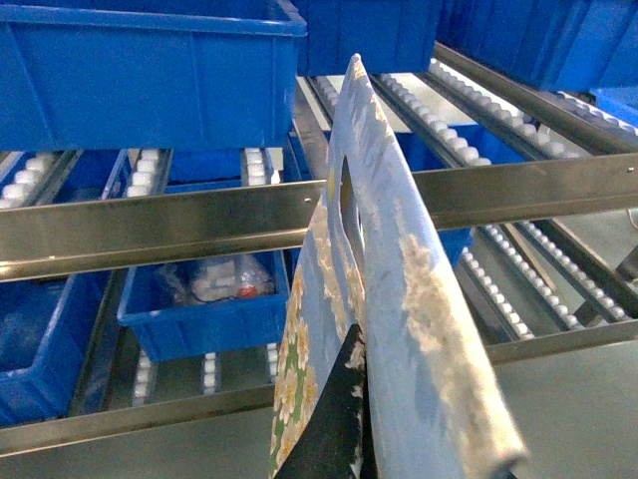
- For this image, determine the depth of the spot at pixel (223, 334).
A: 917mm
B: 267mm
C: 144mm
D: 495mm
- A: 917mm
- For this image, determine the depth of the spot at pixel (412, 397).
A: 68mm
B: 32mm
C: 16mm
- A: 68mm
- For this image, determine the depth of the spot at pixel (415, 38).
A: 1508mm
B: 830mm
C: 456mm
- B: 830mm
- For this image, determine the depth of the spot at pixel (138, 349).
A: 4513mm
B: 452mm
C: 973mm
D: 2096mm
- C: 973mm
